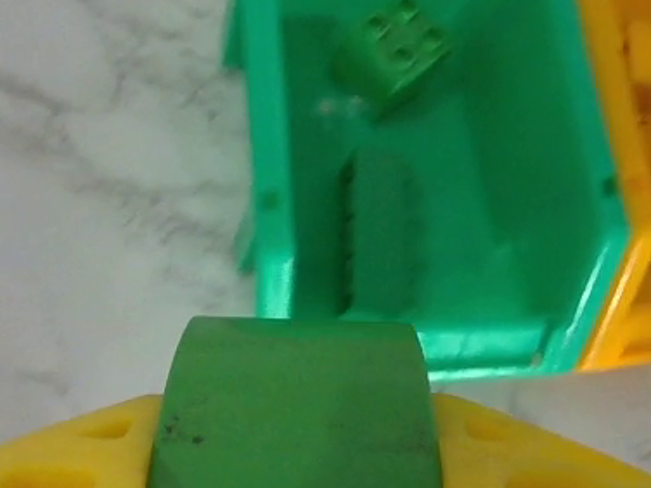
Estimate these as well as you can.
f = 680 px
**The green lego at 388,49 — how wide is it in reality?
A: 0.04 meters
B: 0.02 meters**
A

